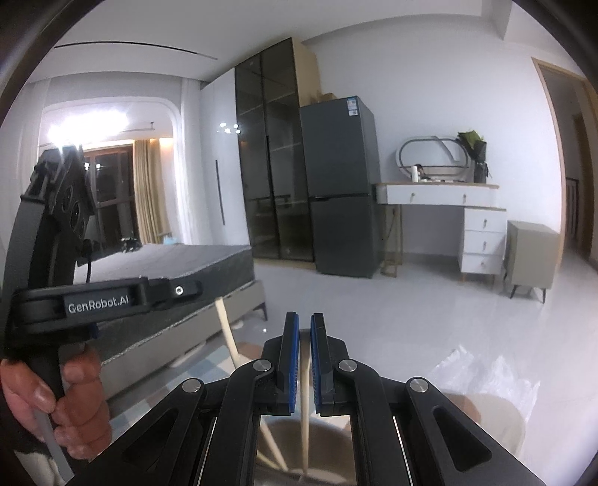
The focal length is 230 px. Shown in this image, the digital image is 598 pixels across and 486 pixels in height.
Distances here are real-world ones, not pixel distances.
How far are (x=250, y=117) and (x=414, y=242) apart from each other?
198.9 centimetres

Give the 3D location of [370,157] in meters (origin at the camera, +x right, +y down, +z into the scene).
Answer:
(0.500, -0.777, 1.575)

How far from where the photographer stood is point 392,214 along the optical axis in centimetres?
192.6

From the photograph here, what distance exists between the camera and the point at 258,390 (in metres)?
0.070

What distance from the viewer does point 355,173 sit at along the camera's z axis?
59.77 inches

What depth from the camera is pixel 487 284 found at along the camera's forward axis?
1.321 meters

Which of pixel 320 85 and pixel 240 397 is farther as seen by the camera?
pixel 320 85

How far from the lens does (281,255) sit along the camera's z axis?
2.215 metres

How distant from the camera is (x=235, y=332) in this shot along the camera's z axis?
1180 mm

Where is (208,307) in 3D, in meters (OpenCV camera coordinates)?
(-0.431, 0.214, 0.955)

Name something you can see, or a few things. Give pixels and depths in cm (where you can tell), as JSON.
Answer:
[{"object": "fridge", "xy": [340, 187], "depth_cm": 160.2}, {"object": "bedside cabinet", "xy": [531, 258]}, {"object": "container", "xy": [284, 424]}, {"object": "white dresser", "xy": [443, 196], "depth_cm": 129.4}, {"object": "bed", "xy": [179, 269], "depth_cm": 93.2}]

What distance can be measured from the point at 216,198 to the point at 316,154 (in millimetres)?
1414

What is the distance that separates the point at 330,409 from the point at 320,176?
1724 mm

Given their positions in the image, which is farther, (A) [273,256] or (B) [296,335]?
(A) [273,256]

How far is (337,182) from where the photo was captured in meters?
1.602

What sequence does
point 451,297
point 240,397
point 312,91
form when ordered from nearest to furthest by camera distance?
point 240,397, point 451,297, point 312,91

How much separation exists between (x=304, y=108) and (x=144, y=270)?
157.6cm

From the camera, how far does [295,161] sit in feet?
5.991
